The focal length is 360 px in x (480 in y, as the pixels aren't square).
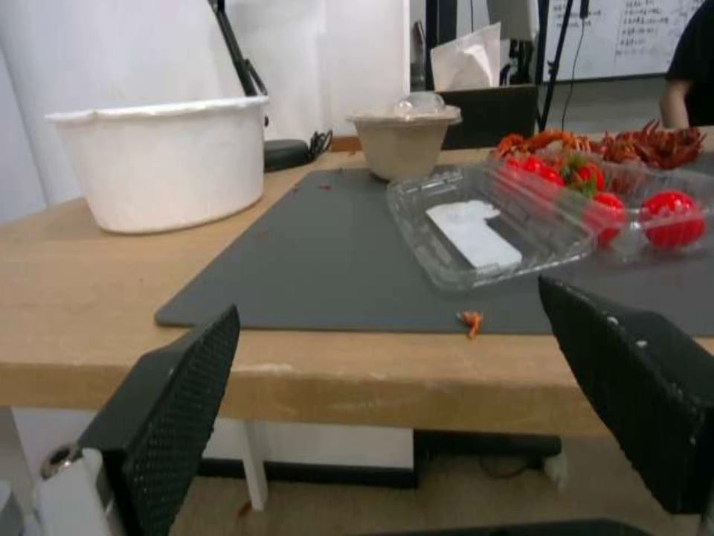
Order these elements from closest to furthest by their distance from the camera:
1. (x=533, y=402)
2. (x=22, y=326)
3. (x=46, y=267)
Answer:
(x=533, y=402) < (x=22, y=326) < (x=46, y=267)

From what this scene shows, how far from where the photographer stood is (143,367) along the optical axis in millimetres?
87

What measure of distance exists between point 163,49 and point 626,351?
0.947 meters

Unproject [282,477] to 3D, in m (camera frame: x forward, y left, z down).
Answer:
(1.143, 0.232, 0.489)

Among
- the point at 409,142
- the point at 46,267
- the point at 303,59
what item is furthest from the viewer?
the point at 303,59

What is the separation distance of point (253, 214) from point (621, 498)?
1.180 meters

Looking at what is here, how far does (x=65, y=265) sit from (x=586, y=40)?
2793 millimetres

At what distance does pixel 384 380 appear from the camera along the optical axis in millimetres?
168

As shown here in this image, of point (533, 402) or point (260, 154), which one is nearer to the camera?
point (533, 402)

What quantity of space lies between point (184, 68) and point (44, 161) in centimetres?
44.9

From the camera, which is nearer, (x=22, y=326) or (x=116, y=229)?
(x=22, y=326)

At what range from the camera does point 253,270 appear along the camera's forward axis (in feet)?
0.914

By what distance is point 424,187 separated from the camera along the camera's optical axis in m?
0.399

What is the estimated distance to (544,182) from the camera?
0.955 ft

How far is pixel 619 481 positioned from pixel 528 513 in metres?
0.302

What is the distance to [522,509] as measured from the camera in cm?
100.9

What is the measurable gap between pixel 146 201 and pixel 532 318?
0.353m

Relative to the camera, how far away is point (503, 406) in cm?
16.2

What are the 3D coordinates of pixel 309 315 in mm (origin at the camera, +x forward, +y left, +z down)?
(217, 27, 20)

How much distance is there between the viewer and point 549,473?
106.8 cm

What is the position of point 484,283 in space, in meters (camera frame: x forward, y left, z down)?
(0.223, -0.079, 0.006)

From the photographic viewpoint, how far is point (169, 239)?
35.9 cm

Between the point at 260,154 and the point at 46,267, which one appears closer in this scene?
the point at 46,267
